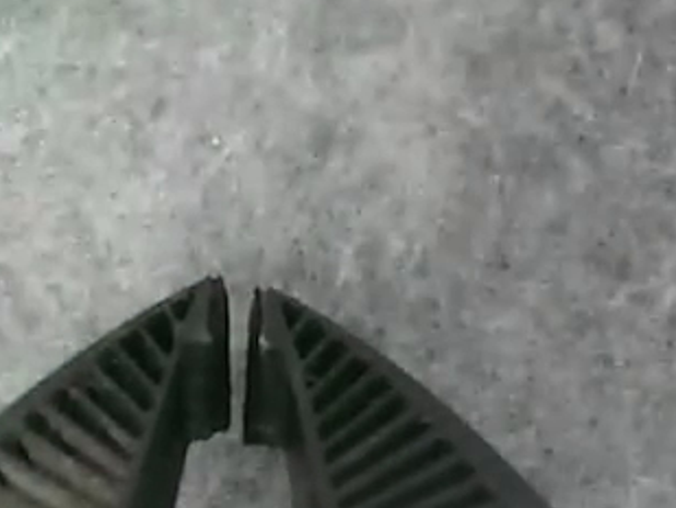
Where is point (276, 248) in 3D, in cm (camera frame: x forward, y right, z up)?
(13.5, -0.8, 0.1)

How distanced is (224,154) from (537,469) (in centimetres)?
6.1

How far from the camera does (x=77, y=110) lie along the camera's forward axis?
13.2 cm

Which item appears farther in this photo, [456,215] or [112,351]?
[456,215]

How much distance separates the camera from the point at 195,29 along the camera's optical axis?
0.133m

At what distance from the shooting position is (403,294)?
13.7 centimetres

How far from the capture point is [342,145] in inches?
5.35

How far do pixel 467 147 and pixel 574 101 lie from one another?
0.055 ft

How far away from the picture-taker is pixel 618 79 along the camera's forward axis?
0.140 metres

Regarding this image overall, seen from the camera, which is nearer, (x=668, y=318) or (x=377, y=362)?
(x=377, y=362)

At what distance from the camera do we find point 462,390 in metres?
0.139

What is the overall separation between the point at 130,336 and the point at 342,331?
2.5 centimetres

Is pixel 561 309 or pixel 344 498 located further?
pixel 561 309

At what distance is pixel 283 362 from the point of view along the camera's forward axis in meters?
0.115

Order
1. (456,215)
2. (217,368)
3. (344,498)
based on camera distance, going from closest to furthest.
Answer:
1. (344,498)
2. (217,368)
3. (456,215)

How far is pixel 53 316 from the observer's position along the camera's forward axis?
13.3cm

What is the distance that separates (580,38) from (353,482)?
7.5 cm

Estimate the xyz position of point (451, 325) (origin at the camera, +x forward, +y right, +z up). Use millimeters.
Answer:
(138, 16, -10)

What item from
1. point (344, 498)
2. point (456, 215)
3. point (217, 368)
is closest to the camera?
point (344, 498)

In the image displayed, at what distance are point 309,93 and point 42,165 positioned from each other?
0.038 meters

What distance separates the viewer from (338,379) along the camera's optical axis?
0.112 meters

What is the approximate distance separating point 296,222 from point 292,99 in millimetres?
17

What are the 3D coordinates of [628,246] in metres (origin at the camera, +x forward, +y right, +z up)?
(0.141, 0.041, 0.001)
